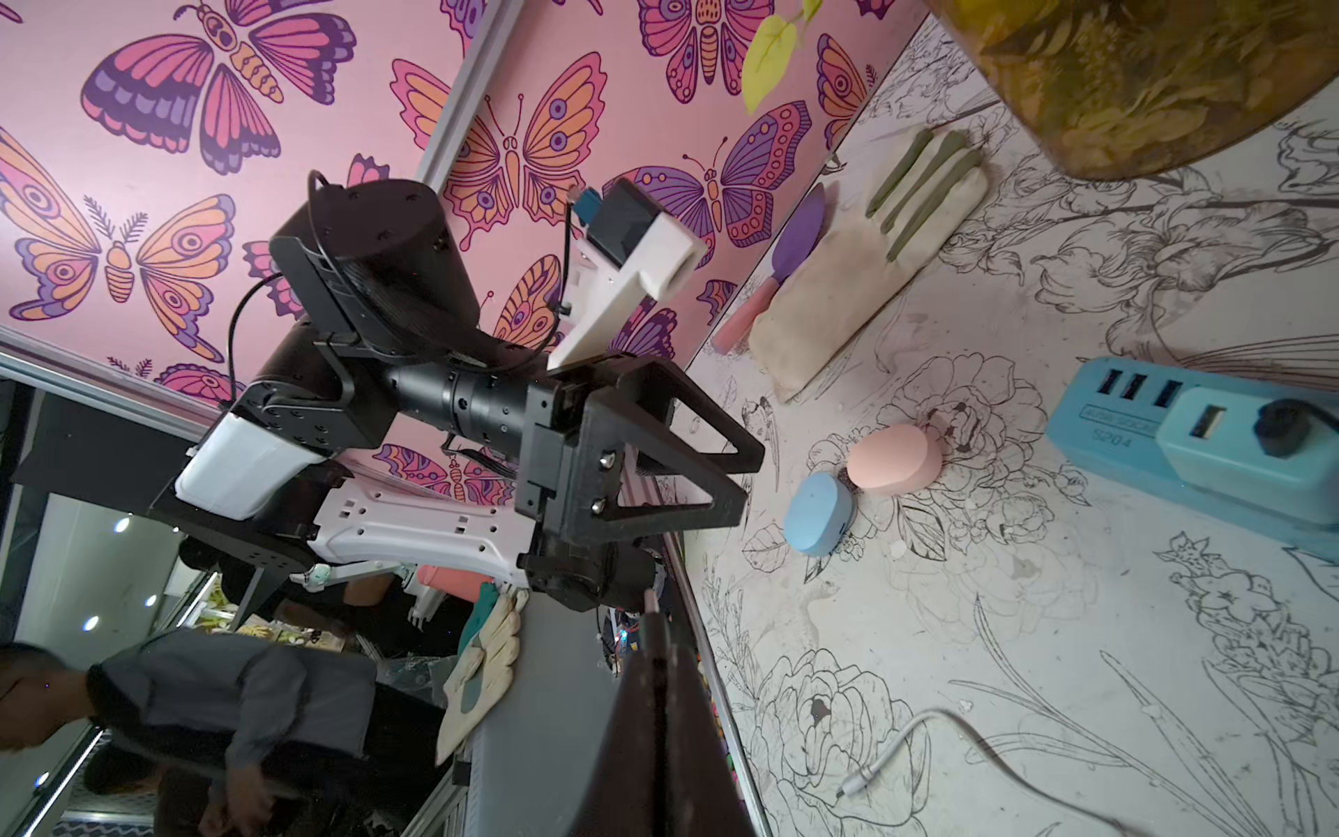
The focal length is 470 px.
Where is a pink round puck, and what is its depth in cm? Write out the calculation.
Location: (895, 460)
Edges: (883, 429), (904, 492)
Apparent size = sqrt((904 - 883)^2 + (492 - 429)^2) = 66 px
Actual size ≈ 4.3 cm
Distance from the camera = focal length * actual size / apparent size = 470 * 4.3 / 66 = 30.6 cm
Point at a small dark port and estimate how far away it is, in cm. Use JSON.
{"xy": [1211, 413], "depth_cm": 16.6}
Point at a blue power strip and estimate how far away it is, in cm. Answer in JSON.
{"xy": [1123, 393], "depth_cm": 22.6}
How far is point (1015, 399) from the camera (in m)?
0.293
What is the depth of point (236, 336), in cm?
62.6
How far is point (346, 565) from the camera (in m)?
0.423
